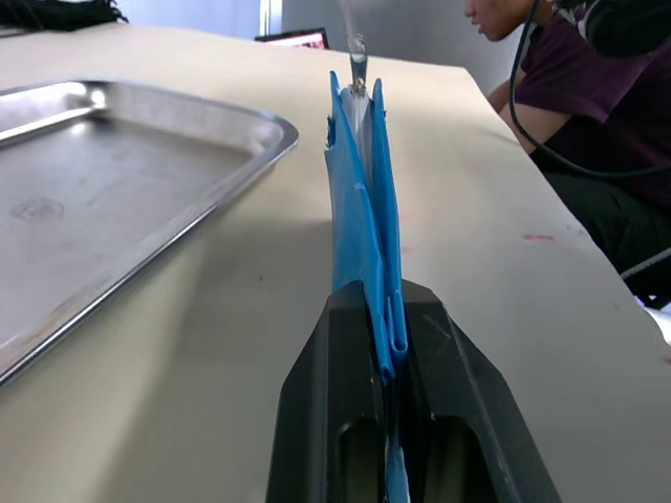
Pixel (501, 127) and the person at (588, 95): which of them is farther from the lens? That would be the person at (588, 95).
